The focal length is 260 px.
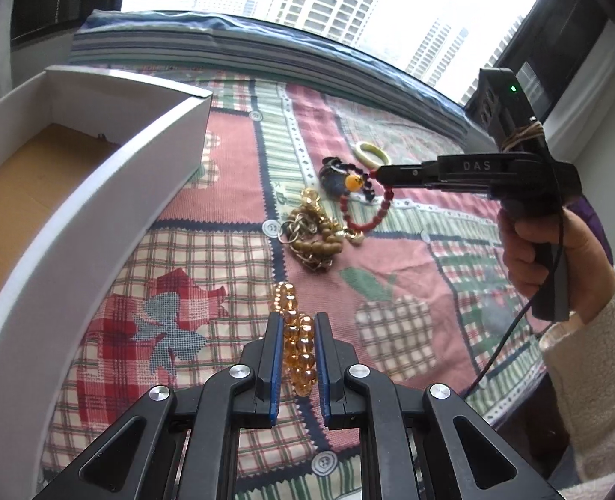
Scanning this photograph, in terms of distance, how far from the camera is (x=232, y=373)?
0.08 meters

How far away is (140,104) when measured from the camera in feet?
0.72

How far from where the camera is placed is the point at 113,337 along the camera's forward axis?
0.16 m

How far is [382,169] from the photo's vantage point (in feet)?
0.74

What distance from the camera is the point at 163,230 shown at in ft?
0.76

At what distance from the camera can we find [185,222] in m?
0.25

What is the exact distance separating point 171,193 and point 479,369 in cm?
44.4

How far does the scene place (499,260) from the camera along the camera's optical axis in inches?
18.68

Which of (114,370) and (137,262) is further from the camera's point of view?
(137,262)

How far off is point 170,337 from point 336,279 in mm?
173

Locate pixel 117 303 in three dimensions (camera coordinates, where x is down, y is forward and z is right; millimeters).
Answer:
(44, 172, -155)

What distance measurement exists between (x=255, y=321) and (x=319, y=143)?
33.1 cm

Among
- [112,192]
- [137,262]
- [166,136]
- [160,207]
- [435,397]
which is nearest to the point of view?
[435,397]

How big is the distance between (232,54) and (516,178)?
58.2 cm

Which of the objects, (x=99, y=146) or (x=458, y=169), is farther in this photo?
(x=99, y=146)

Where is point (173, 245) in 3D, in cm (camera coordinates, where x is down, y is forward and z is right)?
(-0.5, 22.7, -12.6)

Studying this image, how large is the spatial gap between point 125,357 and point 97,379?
3.2 centimetres

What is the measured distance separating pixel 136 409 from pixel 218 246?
0.661 feet

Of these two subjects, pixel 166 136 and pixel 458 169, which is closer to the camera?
pixel 458 169

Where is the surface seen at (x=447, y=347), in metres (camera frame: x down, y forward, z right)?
(0.121, 0.282, 0.176)

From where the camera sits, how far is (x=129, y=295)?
0.18m

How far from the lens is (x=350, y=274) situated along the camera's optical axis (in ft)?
0.95

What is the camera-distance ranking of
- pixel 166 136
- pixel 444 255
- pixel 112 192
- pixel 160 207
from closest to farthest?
pixel 112 192 < pixel 166 136 < pixel 160 207 < pixel 444 255
